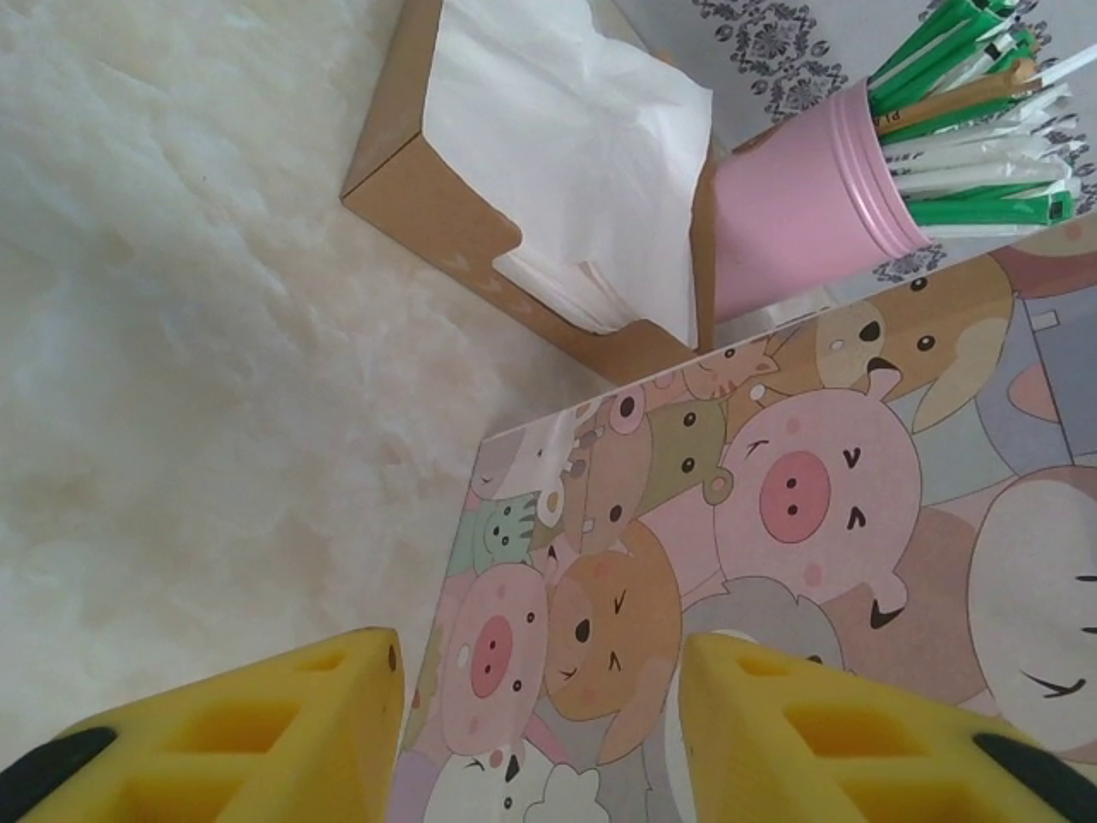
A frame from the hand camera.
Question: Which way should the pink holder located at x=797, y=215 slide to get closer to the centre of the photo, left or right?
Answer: left

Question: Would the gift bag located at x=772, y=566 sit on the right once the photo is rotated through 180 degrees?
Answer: no

